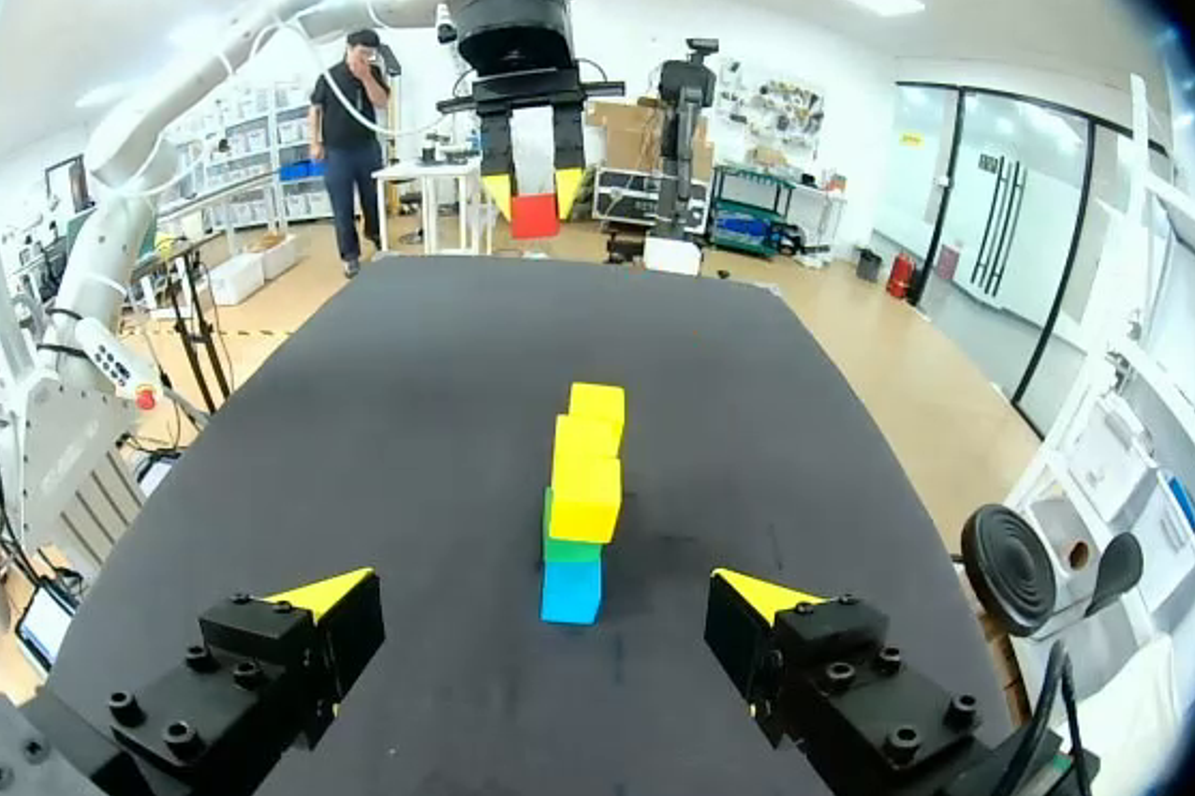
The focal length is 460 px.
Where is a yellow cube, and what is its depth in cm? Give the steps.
Position in the image: (586, 485)
Edge pixels: (582, 542), (590, 459)
Size in pixels = √((590 - 582)² + (542 - 459)²) = 83 px
Actual size ≈ 4.0 cm
Depth = focal length · actual size / size in pixels = 460 · 4.0 / 83 = 22.2 cm
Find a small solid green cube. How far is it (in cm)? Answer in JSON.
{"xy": [554, 550], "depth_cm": 23.3}
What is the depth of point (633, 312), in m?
0.567
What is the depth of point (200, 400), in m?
1.524
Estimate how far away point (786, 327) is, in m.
0.579
